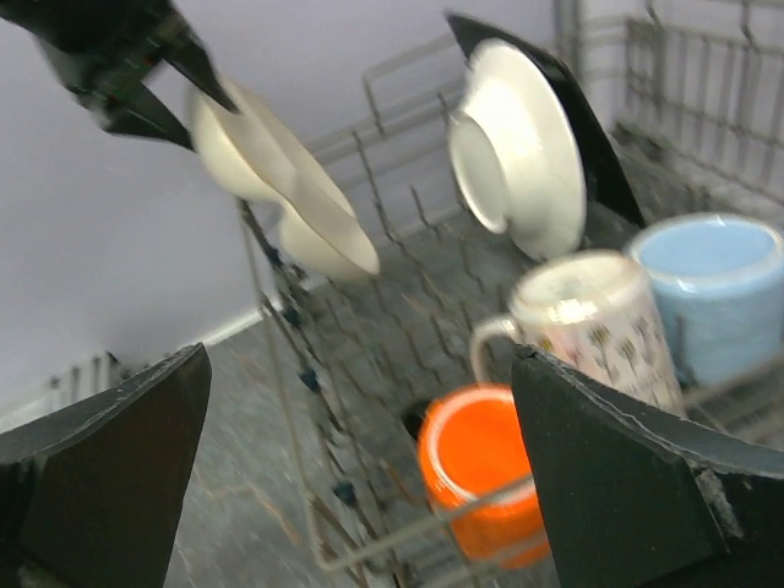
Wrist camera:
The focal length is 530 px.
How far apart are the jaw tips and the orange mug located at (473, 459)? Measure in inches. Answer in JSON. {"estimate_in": 7.1}
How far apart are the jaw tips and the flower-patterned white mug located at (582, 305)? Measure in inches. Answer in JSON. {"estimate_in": 8.1}
